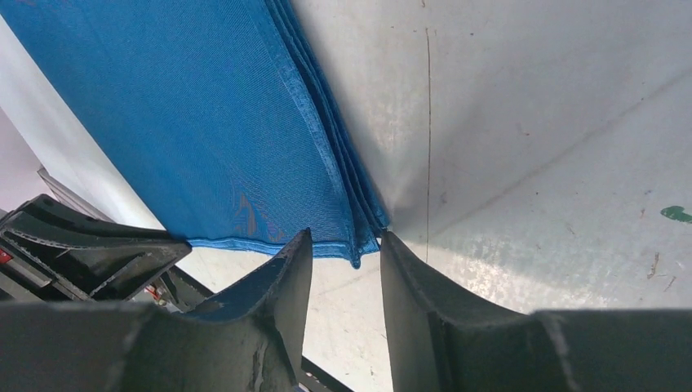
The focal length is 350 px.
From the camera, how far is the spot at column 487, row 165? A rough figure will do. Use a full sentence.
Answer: The camera sees the spot at column 487, row 165 at a depth of 109mm.
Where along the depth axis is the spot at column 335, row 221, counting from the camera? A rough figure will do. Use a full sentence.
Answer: The camera is separated from the spot at column 335, row 221 by 169mm.
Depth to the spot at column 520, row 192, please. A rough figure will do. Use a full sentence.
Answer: Seen from the camera, the spot at column 520, row 192 lies at a depth of 108mm.
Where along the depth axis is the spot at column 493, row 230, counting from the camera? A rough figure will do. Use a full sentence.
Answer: The scene depth at the spot at column 493, row 230 is 121mm.
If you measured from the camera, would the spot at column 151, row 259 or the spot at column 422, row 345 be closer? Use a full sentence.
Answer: Of the spot at column 151, row 259 and the spot at column 422, row 345, the lower depth value goes to the spot at column 422, row 345.
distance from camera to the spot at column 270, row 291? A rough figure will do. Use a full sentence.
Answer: The estimated depth of the spot at column 270, row 291 from the camera is 83mm.
